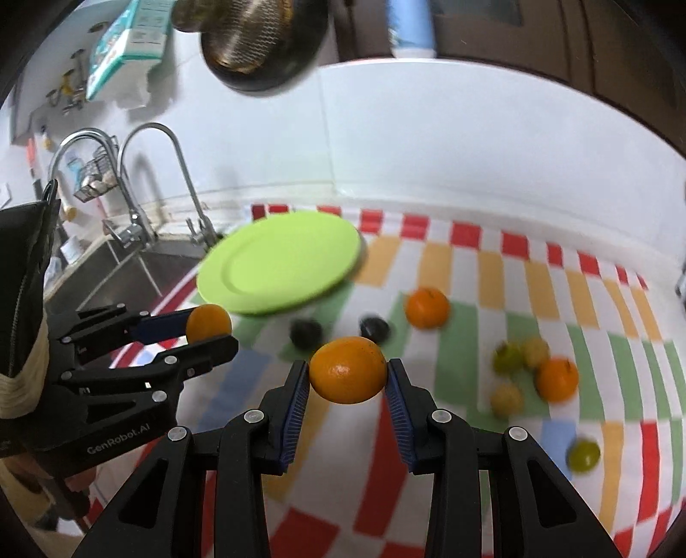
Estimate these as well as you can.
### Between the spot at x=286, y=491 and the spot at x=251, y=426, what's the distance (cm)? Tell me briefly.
Straight line: 11.9 cm.

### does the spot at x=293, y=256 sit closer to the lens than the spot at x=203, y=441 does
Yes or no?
No

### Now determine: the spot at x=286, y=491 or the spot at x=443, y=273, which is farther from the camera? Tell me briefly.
Looks like the spot at x=443, y=273.

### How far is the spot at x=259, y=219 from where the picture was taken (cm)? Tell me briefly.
Its depth is about 44.6 cm.

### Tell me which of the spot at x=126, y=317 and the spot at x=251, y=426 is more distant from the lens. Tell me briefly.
The spot at x=126, y=317 is the farther one.

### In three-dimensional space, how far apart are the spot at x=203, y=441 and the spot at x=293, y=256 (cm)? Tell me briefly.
The distance is about 29.4 cm.

